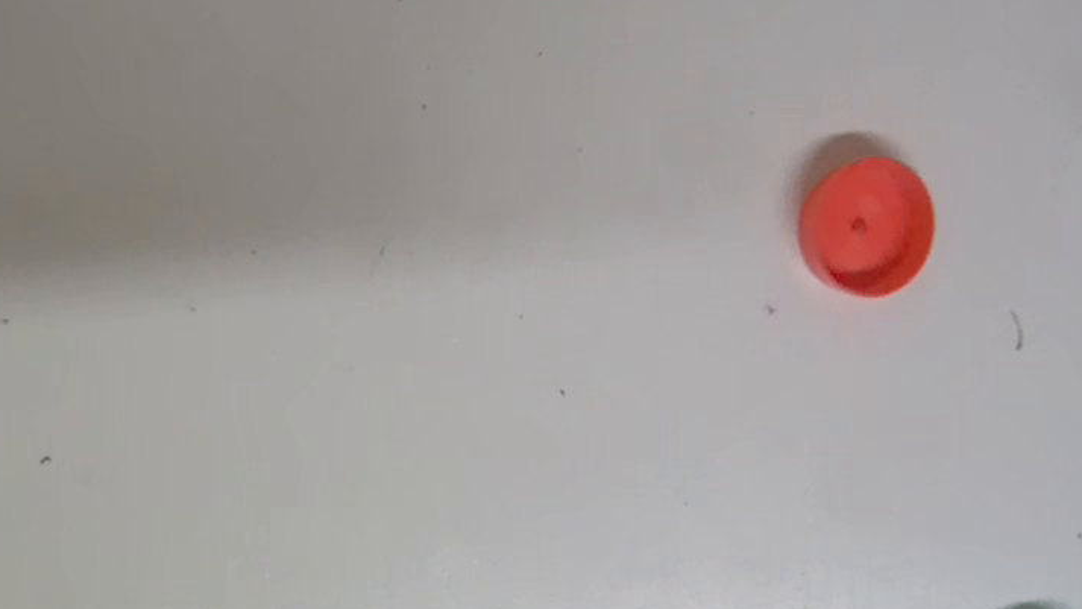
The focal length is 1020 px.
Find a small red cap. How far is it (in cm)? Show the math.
Location: (871, 217)
Edge pixels: (800, 227), (934, 227)
Span in pixels = 934 - 800 = 134 px
Real span ~ 2.7 cm
Depth = focal length * real span / span in pixels = 1020 * 2.7 / 134 = 20.6 cm
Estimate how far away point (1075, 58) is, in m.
0.21
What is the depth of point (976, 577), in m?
0.23
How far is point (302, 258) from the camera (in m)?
0.20
